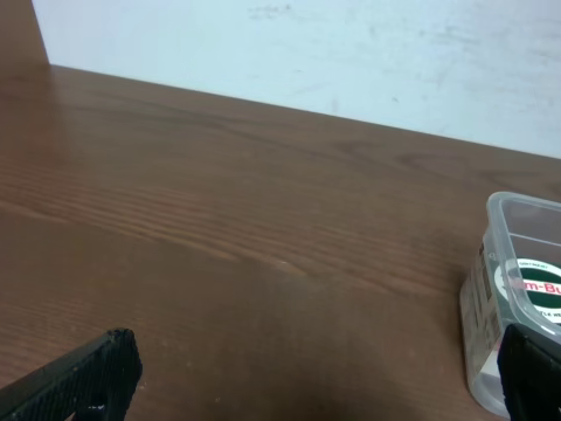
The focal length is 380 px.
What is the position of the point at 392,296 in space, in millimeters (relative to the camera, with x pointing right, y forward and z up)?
(96, 317, -73)

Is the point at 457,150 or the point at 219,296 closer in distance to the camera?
the point at 219,296

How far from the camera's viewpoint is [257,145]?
50.8 centimetres

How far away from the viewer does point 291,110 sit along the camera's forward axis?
607mm

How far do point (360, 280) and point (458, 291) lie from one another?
89mm

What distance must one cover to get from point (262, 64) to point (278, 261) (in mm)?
362

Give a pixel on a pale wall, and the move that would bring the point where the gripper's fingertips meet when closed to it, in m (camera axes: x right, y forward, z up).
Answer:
(401,59), offset (0.165, 0.430, 0.249)

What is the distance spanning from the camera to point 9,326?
0.908 ft

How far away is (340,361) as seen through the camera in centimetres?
26.7

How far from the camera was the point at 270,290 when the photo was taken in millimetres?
315

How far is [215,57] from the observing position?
598 millimetres

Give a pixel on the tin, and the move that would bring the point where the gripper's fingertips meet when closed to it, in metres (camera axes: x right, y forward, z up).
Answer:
[541, 290], offset (0.168, 0.144, -0.020)

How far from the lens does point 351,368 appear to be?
26.3 centimetres

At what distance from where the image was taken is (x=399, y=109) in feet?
1.856

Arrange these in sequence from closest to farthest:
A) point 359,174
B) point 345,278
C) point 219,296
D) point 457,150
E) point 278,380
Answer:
point 278,380, point 219,296, point 345,278, point 359,174, point 457,150

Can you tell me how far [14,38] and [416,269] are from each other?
2.256 feet

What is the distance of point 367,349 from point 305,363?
1.90 inches

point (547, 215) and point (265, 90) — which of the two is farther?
point (265, 90)

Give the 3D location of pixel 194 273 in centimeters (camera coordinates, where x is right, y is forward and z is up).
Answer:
(-7.2, 32.6, -5.3)
